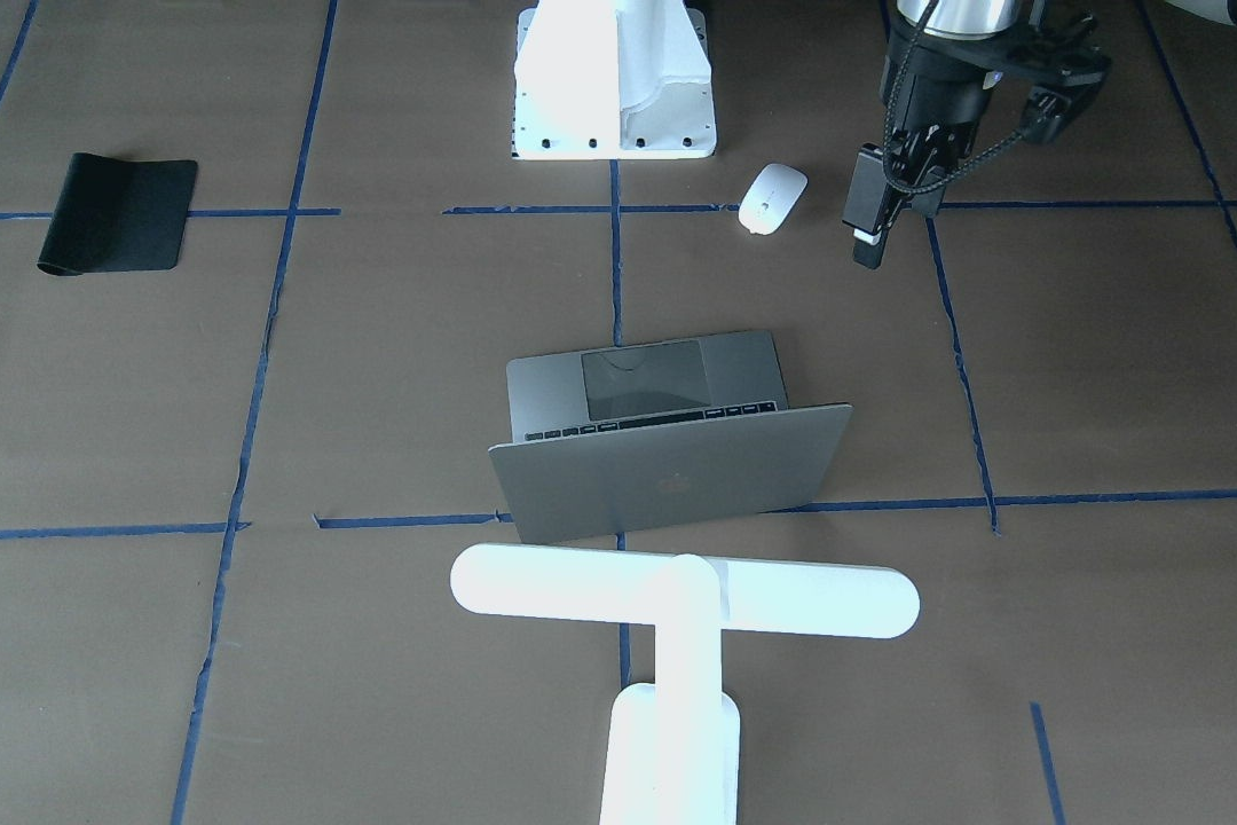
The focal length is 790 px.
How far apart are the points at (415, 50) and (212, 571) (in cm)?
73.0
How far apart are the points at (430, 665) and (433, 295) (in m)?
0.422
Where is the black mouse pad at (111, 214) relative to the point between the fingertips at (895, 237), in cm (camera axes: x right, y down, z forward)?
-85.9, -10.3, 32.8
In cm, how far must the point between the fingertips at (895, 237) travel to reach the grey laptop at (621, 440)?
27.4
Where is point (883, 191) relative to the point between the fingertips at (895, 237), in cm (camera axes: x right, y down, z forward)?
-3.6, -0.8, -10.1
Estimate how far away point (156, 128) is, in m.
1.016
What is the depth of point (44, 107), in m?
1.023
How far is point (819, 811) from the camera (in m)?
0.727
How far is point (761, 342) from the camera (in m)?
0.920
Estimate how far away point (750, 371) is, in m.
0.899
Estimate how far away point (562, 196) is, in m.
1.006
